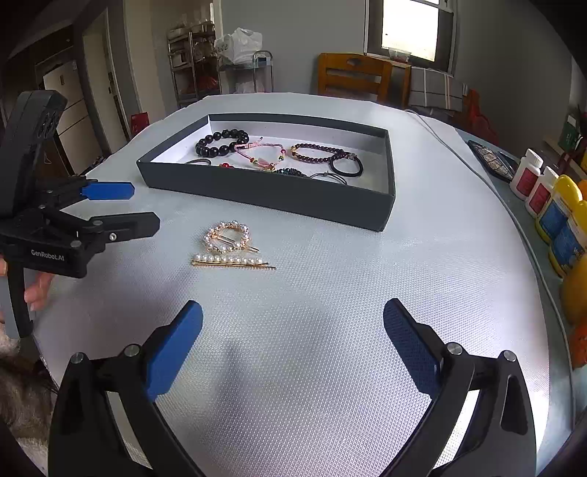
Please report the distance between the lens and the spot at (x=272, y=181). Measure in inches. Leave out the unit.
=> 7.4
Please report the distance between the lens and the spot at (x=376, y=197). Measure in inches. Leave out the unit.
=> 6.6
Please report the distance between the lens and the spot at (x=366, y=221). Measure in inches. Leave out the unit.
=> 7.4
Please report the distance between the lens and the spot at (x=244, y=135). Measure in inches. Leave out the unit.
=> 12.2
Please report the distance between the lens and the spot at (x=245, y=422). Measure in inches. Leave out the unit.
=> 3.8
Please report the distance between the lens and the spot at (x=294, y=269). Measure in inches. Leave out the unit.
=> 6.7
